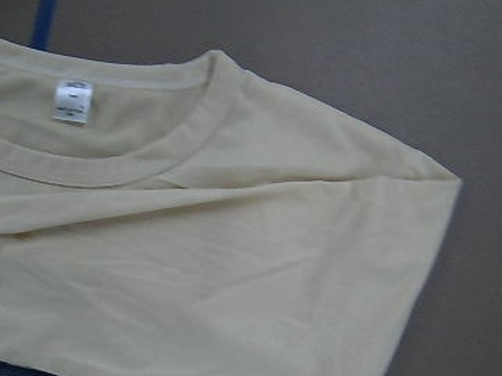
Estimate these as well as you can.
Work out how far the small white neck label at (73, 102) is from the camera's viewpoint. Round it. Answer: It's about 39 cm away.
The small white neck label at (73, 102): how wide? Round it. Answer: I'd say 2 cm.
